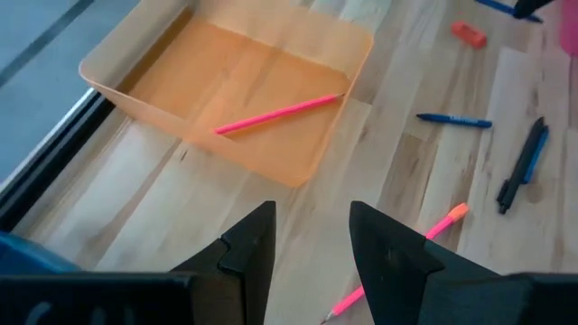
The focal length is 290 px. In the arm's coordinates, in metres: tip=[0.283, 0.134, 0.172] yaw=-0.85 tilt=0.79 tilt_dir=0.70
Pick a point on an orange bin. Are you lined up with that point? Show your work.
Orange bin: at (163, 52)
Where the gripper would land if lowered vertically: (298, 269)
Gap right in the image ≈ -0.175 m
Gap up in the image ≈ 0.267 m
Image right, in the arm's axes = (cos(yaw), sin(yaw)) = (cos(-0.85), sin(-0.85)) = (0.660, -0.751)
Image up, in the arm's axes = (-sin(yaw), cos(yaw)) = (0.751, 0.660)
Move = gap right · image right + gap up · image up = -0.175 · (0.660, -0.751) + 0.267 · (0.751, 0.660) = (0.085, 0.308) m
Target = tip + move = (0.283, 0.134) + (0.085, 0.308) = (0.368, 0.442) m
Length of the move = √(0.085² + 0.308²) = 0.320 m
Lined up (within 0.02 m)? 0.320 ≥ 0.02, so no
